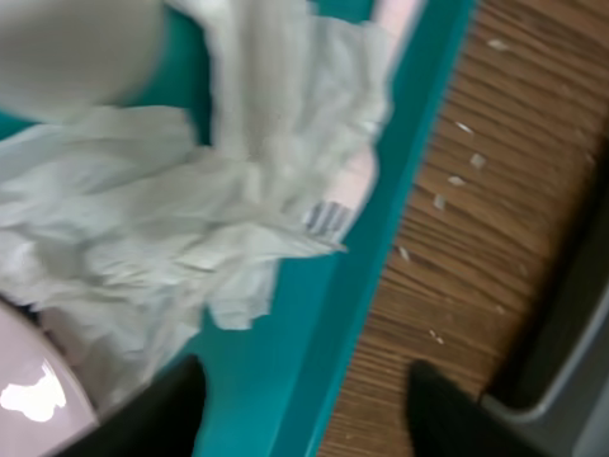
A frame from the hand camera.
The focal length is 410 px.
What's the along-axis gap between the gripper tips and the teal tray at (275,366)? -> 7.4 cm.
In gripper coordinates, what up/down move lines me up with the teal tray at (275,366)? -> 7.0 cm down.
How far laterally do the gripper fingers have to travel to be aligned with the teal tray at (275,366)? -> 1.4 cm to the left.
